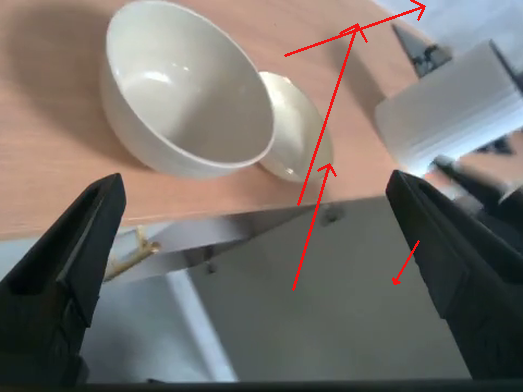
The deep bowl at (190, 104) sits 32.3 cm from the camera.
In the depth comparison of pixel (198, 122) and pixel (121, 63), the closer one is pixel (121, 63).
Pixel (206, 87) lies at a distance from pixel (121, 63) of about 8.3 cm.
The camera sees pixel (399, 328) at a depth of 64.5 cm.
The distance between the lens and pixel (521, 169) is 131.6 cm.
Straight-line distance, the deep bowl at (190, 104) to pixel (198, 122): 1.9 cm.
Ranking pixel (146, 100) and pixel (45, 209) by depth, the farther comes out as pixel (146, 100).
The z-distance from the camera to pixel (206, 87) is 32.3 cm.
